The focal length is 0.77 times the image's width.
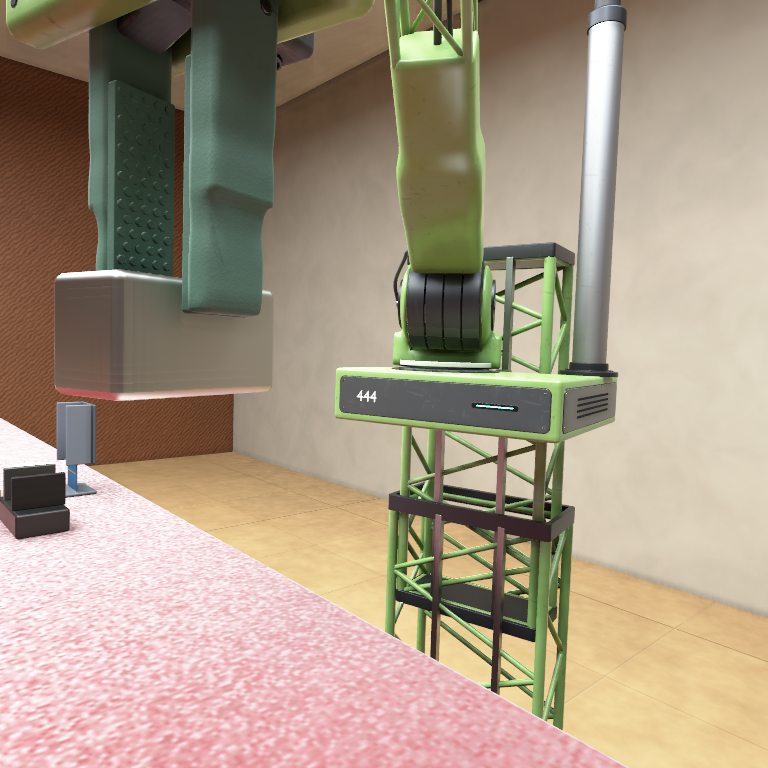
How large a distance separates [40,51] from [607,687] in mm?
5705

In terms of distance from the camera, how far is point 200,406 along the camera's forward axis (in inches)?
242.40

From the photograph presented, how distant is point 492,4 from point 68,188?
3774 mm

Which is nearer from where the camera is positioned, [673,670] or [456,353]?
[456,353]

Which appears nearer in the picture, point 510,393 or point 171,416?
point 510,393

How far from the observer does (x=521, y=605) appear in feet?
3.58

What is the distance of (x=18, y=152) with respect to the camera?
495.2cm

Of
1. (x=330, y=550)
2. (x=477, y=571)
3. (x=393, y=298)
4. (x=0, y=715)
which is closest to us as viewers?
(x=0, y=715)

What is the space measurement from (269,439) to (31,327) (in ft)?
7.44

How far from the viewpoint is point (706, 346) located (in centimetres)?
288.1

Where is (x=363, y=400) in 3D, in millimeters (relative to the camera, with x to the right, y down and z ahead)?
(-31, 25, 905)

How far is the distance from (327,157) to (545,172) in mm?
2234

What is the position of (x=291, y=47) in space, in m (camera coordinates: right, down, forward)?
(-0.031, -0.113, 0.201)

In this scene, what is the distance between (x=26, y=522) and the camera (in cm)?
120.5

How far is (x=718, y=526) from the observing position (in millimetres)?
2854

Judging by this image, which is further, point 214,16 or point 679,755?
point 679,755

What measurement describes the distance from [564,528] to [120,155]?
0.99m

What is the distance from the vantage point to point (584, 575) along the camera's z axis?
3155mm

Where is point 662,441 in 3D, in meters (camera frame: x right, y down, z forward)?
(1.411, 0.291, 3.044)

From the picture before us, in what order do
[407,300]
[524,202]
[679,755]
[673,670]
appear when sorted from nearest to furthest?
[407,300], [679,755], [673,670], [524,202]

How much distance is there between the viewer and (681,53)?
294.6 centimetres

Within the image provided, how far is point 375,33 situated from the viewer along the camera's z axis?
4.29 m

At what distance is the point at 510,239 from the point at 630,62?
3.604ft
